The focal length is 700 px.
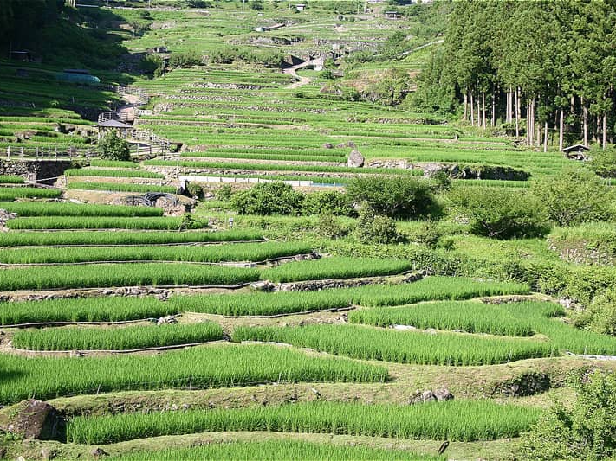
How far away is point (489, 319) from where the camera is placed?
22.3 m

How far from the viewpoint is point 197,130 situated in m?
52.2

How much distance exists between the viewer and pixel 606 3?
50223 millimetres

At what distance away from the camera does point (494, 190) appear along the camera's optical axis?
34.2 metres

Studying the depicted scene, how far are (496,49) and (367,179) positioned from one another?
95.3ft

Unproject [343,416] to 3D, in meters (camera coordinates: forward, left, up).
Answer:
(15.29, -0.78, -4.10)

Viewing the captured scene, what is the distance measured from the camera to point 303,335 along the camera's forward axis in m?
20.1

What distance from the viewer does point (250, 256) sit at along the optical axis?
88.6ft

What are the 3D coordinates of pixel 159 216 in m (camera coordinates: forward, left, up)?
(32.60, 6.95, 0.65)

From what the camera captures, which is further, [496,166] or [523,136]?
[523,136]

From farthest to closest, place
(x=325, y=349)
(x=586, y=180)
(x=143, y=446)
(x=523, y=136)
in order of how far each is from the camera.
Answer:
(x=523, y=136) > (x=586, y=180) > (x=325, y=349) > (x=143, y=446)

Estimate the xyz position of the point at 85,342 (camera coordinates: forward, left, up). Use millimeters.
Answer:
(18294, 5866, -2944)

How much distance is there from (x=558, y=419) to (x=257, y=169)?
29579 mm

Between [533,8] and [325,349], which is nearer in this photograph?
[325,349]

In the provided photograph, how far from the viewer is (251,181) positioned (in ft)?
131

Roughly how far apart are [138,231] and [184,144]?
1912 cm

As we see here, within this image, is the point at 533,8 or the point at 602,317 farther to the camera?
the point at 533,8

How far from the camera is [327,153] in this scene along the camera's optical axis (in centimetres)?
4594

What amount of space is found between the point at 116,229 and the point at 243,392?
50.2 ft

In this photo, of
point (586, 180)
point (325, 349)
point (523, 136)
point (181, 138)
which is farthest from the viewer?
point (523, 136)

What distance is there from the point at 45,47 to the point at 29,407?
73637mm

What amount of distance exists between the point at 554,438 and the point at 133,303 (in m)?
13.0

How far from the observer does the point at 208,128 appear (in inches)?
2096
